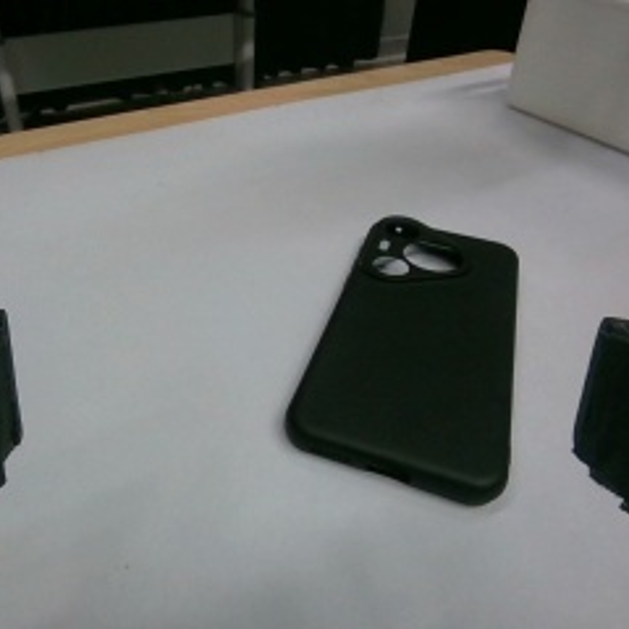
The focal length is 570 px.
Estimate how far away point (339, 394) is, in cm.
21.3
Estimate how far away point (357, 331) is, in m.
0.240
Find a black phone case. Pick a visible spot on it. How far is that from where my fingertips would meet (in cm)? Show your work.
Where the fingertips would meet: pixel (292, 352), depth ≈ 11.4 cm
Black phone case: pixel (399, 407), depth ≈ 20.8 cm
Forward = object depth - fingertip depth = 20.8 - 11.4 = 9.4 cm
Right of the fingertips ≈ 4.7 cm
Down from the fingertips ≈ 2.6 cm
Straight-line distance = √(forward² + right² + down²) = √(9.4² + 4.7² + 2.6²) = 10.8 cm
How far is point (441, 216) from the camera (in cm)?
33.9
